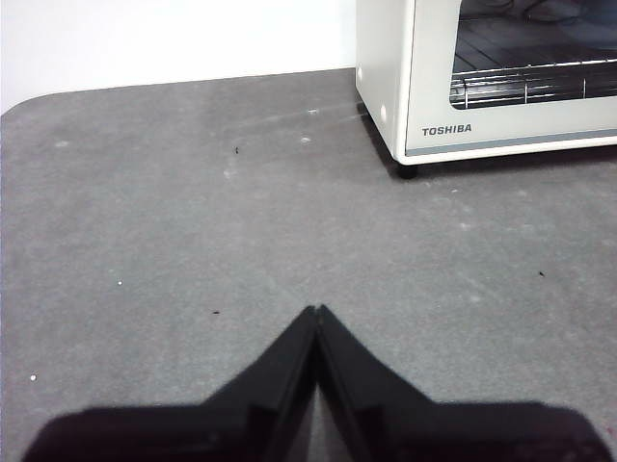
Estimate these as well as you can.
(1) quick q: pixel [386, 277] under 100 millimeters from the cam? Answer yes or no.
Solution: no
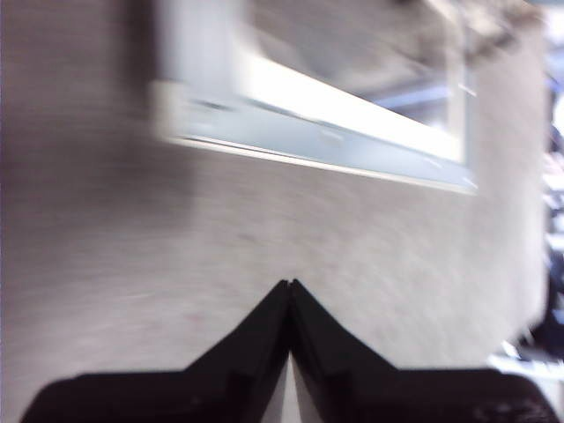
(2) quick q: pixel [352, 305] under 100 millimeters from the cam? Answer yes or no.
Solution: no
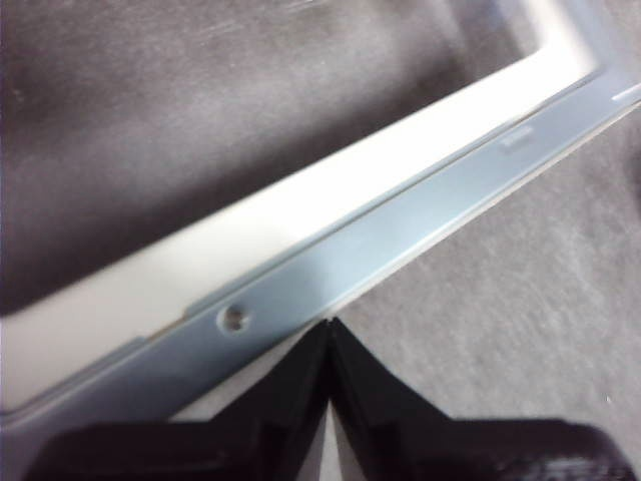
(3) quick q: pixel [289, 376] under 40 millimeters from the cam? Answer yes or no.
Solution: no
